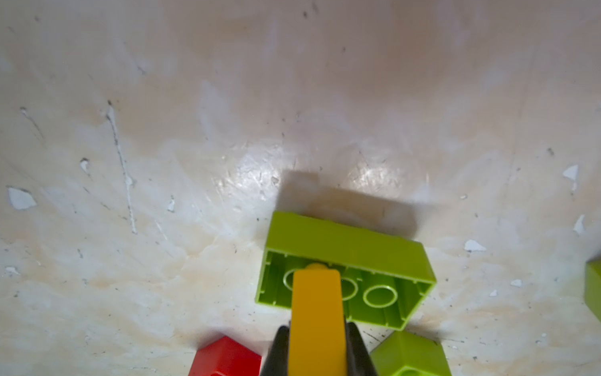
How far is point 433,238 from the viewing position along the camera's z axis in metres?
0.106

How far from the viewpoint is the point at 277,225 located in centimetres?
9.9

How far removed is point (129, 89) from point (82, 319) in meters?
0.137

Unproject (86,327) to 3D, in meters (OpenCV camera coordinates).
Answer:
(-0.119, 0.073, 0.157)

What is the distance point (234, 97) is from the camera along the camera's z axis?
0.081 m

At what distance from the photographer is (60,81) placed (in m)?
0.082

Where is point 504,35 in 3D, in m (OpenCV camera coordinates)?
(0.053, -0.037, 0.067)

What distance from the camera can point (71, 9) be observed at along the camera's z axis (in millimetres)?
71

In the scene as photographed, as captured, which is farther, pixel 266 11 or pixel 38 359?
pixel 38 359

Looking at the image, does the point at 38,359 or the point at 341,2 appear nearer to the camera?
the point at 341,2

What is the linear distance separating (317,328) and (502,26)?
3.56 inches

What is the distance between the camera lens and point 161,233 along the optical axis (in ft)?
0.372

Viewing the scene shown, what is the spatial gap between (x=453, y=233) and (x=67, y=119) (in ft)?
0.460

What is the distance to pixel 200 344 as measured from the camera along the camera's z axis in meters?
0.162

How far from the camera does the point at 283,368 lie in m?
0.074

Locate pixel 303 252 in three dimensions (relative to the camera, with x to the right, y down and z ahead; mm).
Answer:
(1, 21, 93)

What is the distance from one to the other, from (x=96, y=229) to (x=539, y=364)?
249 mm

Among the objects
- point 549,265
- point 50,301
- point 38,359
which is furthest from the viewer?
point 38,359

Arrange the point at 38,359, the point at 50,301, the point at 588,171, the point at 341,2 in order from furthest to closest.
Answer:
1. the point at 38,359
2. the point at 50,301
3. the point at 588,171
4. the point at 341,2

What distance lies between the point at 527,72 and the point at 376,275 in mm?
75

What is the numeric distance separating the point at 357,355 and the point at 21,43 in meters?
0.122

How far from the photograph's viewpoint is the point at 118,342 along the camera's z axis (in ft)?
0.541
